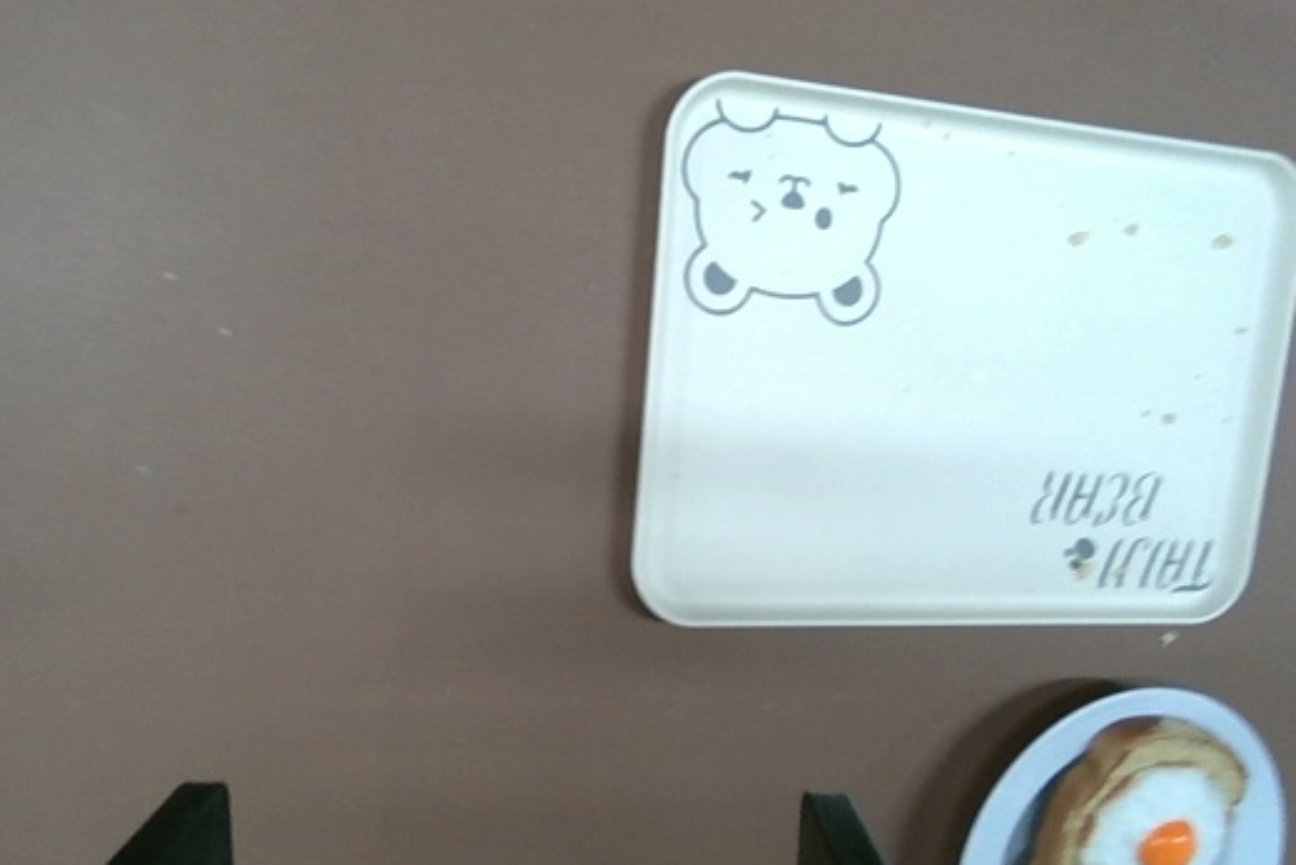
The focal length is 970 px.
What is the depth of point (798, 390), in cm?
48.6
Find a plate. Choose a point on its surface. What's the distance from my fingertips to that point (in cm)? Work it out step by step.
Where the fingertips would meet: at (517, 845), depth ≈ 16.4 cm
Plate: at (965, 350), depth ≈ 50.5 cm
Forward = object depth - fingertip depth = 50.5 - 16.4 = 34.1 cm
Right of the fingertips ≈ 21.3 cm
Down from the fingertips ≈ -13.0 cm
Total distance = √(forward² + right² + down²) = √(34.1² + 21.3² + (-13.0)²) = 42.3 cm
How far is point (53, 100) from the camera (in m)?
0.397
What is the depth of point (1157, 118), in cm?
51.3
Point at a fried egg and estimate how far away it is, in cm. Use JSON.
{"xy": [1155, 843], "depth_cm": 52.1}
